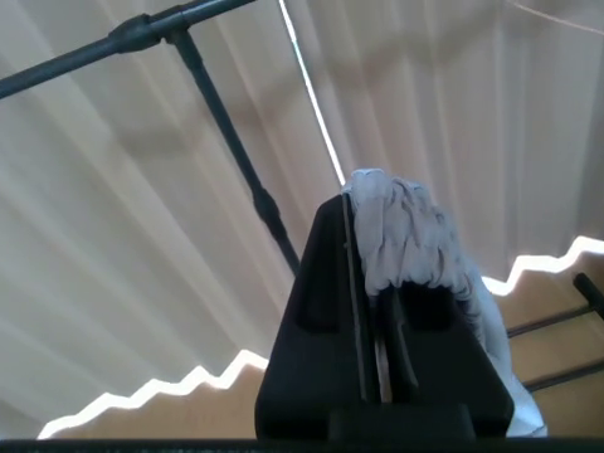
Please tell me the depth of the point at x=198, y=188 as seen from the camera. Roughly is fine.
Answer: about 909 mm
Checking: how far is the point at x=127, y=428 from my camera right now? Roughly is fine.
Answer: about 1342 mm
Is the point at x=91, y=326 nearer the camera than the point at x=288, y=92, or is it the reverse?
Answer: the point at x=288, y=92
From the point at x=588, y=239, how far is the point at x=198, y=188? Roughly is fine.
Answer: about 1172 mm
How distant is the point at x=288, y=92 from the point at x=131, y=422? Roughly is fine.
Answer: about 1178 mm
